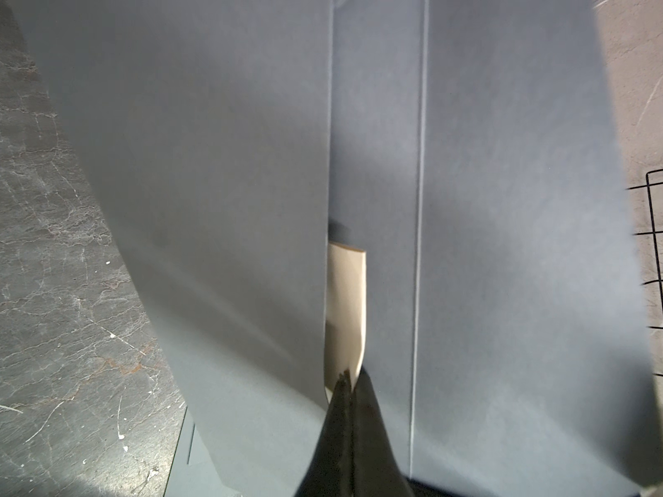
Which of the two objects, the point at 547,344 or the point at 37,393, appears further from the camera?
the point at 37,393

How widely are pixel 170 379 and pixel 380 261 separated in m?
0.347

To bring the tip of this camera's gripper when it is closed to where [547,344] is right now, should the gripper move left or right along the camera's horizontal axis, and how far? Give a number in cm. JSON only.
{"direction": "right", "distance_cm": 4.7}

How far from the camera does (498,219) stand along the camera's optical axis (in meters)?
0.058

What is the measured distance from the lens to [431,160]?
0.190 ft

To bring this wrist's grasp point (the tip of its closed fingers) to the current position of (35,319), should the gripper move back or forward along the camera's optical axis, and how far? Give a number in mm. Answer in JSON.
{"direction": "forward", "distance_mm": 179}

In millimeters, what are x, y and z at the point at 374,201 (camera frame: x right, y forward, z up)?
(11, 68, 11)

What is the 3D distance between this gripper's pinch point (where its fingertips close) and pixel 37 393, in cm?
33.0

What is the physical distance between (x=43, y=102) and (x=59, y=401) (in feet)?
0.867

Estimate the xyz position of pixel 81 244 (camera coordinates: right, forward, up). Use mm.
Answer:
(-244, 294, 4)

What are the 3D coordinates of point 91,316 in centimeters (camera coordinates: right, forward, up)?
(-23.5, 29.6, -6.2)

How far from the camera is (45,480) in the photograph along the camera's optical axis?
0.276 m

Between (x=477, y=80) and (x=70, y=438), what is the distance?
40.6 centimetres

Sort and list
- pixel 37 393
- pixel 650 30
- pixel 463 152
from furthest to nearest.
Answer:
pixel 650 30 → pixel 37 393 → pixel 463 152

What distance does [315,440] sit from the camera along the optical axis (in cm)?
13.0

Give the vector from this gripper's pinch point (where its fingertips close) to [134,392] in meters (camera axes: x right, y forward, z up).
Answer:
(-0.211, 0.215, -0.093)

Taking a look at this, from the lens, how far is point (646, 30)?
1.332 ft

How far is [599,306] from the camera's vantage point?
58mm

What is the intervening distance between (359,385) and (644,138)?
66.5cm

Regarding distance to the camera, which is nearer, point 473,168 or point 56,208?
point 473,168

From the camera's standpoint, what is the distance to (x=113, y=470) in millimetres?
300

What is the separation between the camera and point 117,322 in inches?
12.06

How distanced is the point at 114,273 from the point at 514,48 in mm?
369

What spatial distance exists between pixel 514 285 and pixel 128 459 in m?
0.396

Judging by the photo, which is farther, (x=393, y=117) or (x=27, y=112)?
(x=27, y=112)

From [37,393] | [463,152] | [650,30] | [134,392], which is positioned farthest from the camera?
[650,30]

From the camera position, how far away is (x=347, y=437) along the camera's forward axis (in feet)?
0.228
